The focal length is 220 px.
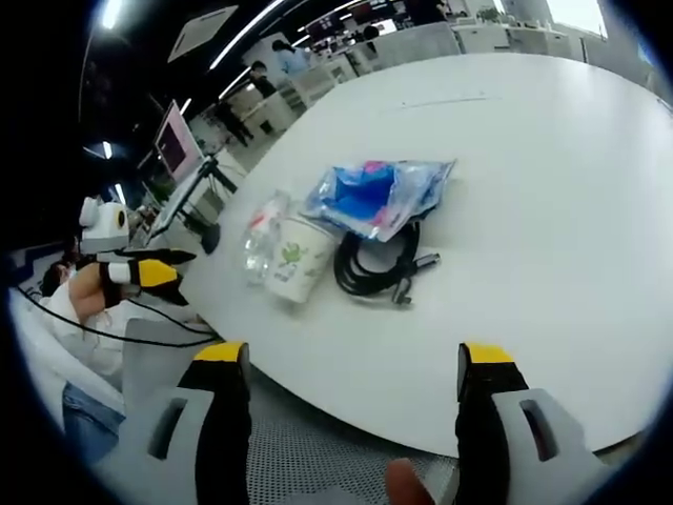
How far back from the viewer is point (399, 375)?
0.533 ft

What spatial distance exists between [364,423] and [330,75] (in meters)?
3.24

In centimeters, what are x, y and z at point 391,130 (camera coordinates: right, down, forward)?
(8.5, -22.9, 39.6)

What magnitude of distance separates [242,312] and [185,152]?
603 mm

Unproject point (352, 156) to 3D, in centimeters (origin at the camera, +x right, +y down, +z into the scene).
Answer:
(0.7, -17.1, 40.0)

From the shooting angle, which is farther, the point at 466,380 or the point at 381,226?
the point at 381,226

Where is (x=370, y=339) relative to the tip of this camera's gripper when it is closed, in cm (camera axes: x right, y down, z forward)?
(0.9, 3.2, 6.6)

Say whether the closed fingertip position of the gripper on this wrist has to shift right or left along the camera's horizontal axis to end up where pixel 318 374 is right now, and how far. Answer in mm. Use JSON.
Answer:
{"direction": "left", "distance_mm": 42}

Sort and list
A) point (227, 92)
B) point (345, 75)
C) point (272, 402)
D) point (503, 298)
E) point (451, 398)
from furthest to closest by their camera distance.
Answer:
point (227, 92) → point (345, 75) → point (272, 402) → point (503, 298) → point (451, 398)

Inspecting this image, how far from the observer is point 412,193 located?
0.651 ft

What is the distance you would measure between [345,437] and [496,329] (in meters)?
0.16

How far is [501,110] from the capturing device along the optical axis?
0.939ft

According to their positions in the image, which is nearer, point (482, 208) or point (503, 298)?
point (503, 298)

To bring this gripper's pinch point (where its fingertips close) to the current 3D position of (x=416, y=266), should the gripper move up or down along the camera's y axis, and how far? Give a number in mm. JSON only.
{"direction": "up", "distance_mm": 36}

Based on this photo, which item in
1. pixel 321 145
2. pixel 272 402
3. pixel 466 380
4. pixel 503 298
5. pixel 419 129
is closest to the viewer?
pixel 466 380

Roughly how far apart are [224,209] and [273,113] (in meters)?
4.02

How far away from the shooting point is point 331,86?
93.88 inches

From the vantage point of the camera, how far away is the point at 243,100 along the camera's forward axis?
351.9 cm

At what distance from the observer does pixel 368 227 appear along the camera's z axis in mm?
221

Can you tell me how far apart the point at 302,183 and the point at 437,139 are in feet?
0.89

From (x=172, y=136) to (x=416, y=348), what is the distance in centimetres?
86.6

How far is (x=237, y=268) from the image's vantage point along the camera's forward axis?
37.4cm

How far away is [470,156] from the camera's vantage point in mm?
262

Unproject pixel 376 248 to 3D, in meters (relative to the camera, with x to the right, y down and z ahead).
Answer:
(0.031, 0.003, 0.250)

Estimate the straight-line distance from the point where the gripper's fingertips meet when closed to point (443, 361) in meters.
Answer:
0.08

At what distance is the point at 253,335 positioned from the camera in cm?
26.3

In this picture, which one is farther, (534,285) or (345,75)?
(345,75)
